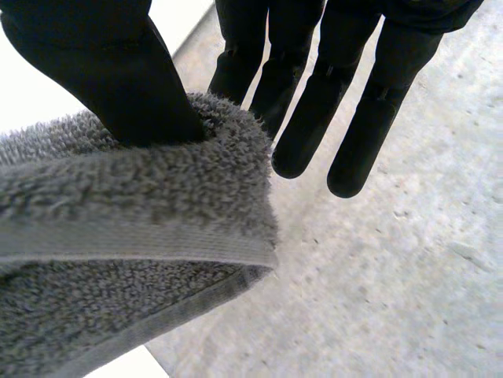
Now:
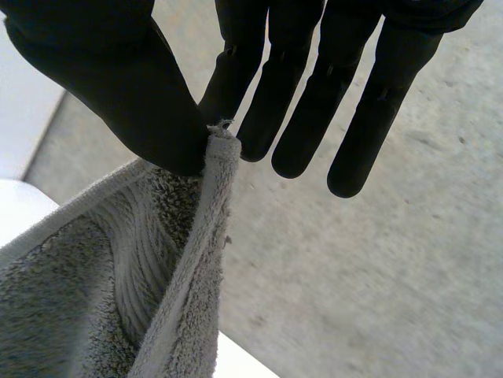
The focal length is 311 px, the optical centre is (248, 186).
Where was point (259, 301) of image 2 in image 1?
out of view
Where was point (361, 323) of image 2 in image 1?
out of view
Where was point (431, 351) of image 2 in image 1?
out of view
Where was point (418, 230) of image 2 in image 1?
[458, 359]
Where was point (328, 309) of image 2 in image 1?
out of view
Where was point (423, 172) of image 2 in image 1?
[465, 292]
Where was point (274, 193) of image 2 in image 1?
[298, 286]
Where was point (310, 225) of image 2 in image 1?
[333, 329]
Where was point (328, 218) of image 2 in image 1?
[354, 325]
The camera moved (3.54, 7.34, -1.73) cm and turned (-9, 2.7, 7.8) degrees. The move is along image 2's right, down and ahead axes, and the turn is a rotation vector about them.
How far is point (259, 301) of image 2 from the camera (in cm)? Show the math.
Match in image 1: out of view, so can't triangulate
Depth by eye: about 67.0 cm
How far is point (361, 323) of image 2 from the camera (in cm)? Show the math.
Match in image 1: out of view, so can't triangulate
Depth by eye: about 60.7 cm
